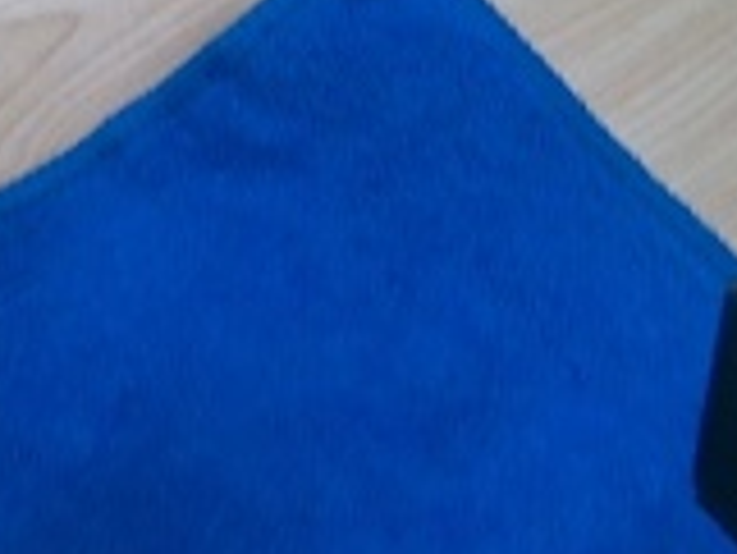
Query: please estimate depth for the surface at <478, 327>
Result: Around 7 inches.
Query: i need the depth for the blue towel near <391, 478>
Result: Somewhere near 6 inches.
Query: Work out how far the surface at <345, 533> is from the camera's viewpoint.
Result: About 6 inches.
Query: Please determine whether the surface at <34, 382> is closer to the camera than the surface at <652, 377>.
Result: yes
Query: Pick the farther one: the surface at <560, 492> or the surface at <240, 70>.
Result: The farther one is the surface at <240, 70>.
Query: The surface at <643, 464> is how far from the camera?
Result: Its depth is about 7 inches.
